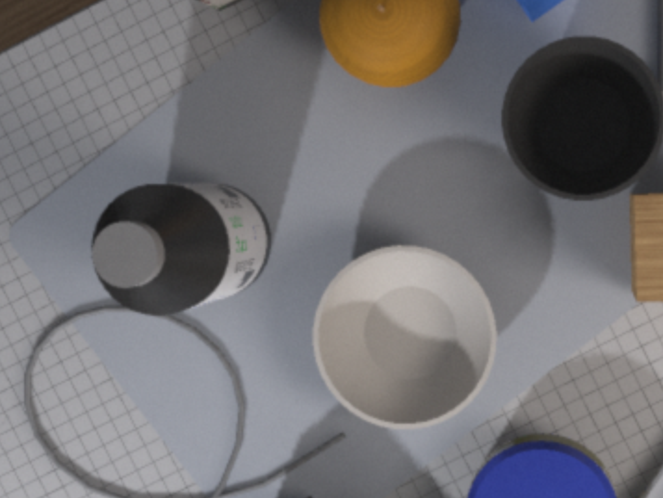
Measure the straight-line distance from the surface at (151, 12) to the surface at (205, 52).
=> 3.8 cm
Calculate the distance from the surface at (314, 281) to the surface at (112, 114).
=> 14.9 cm
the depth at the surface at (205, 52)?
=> 92.1 cm
